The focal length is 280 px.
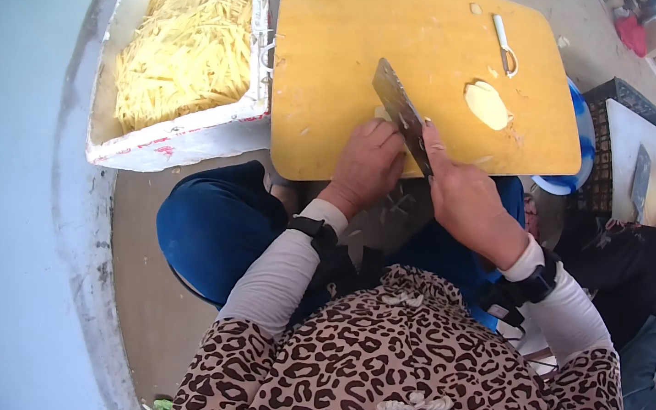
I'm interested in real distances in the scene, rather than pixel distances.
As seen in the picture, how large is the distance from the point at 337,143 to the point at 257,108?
14.1 centimetres

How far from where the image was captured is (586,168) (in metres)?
0.537

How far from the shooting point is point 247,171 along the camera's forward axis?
51.8 cm

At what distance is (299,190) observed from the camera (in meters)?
0.628

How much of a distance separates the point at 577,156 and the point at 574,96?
350mm

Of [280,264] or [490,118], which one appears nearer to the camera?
[280,264]

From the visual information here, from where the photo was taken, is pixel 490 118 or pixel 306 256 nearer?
pixel 306 256

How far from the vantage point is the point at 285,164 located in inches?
16.22

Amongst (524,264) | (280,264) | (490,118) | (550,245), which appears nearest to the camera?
(524,264)

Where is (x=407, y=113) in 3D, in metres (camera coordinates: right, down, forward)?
(0.098, -0.115, 0.328)

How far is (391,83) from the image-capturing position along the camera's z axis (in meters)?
0.323

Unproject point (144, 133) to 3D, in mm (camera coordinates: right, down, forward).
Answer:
(-346, -128, 431)

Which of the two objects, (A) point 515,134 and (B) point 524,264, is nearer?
(B) point 524,264

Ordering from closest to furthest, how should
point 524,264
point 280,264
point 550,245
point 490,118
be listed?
point 524,264, point 280,264, point 490,118, point 550,245

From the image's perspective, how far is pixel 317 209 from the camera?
348 mm

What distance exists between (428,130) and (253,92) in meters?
0.278

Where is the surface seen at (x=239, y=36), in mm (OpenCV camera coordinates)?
(-179, -320, 453)

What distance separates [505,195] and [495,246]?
0.812 ft

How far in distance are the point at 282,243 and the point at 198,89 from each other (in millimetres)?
344

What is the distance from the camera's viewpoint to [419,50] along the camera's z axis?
404 millimetres

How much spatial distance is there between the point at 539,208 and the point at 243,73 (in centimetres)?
85.0

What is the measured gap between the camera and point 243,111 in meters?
0.419

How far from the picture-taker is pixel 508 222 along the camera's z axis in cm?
24.0
